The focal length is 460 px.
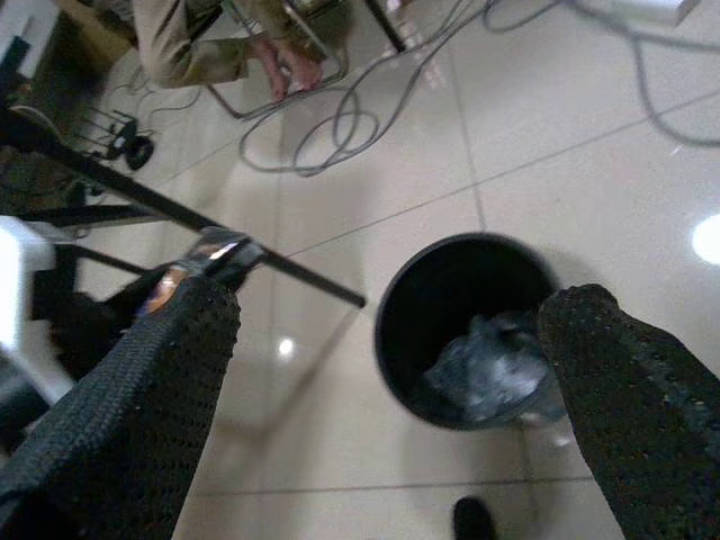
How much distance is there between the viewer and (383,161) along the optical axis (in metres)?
1.060

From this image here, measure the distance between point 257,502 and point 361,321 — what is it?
42.2 centimetres

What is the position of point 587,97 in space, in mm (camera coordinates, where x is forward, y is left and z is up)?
(835, -425, 312)

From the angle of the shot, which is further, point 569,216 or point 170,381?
point 569,216

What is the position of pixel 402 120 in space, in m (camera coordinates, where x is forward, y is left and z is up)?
(1.073, -0.103, 0.343)

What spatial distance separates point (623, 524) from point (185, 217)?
24.79 inches

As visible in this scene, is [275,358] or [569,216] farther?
[275,358]

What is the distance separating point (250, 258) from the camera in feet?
0.794

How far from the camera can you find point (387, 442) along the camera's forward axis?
0.808 metres

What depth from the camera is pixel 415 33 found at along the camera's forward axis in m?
1.158

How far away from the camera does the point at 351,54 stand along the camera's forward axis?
1.277 m

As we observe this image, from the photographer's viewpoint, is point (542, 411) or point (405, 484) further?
point (405, 484)

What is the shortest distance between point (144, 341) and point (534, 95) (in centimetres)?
97.7

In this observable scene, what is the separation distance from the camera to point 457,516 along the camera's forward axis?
0.685 meters

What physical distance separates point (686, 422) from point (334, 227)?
1020mm

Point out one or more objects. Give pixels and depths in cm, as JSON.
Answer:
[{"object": "bin", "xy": [394, 338], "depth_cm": 63.3}]

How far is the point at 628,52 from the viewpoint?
32.25 inches

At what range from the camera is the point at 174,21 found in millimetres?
1129
